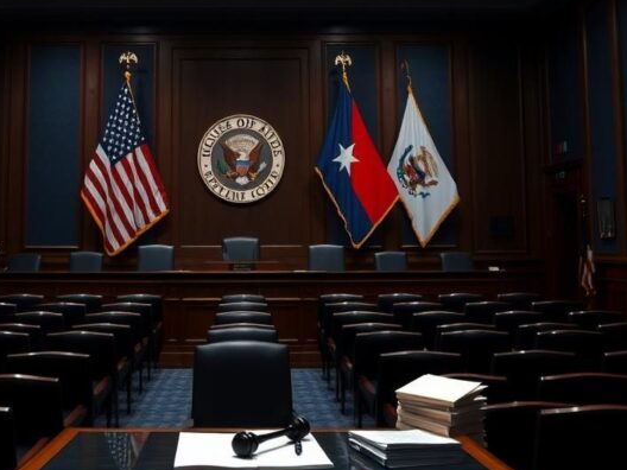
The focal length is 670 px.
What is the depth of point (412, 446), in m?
1.672
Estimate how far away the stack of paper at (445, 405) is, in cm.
193.8
